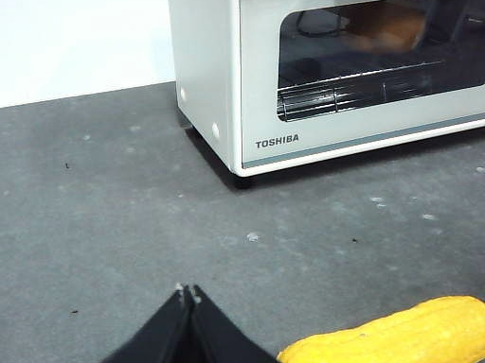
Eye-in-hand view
How distant is the oven at column 210, row 71 from the gripper fingertips? Answer in inches.
Estimated at 12.2 inches.

How distant is the corn cob at column 395, row 343 from the gripper fingertips? Answer in inches.
Estimated at 5.1 inches.

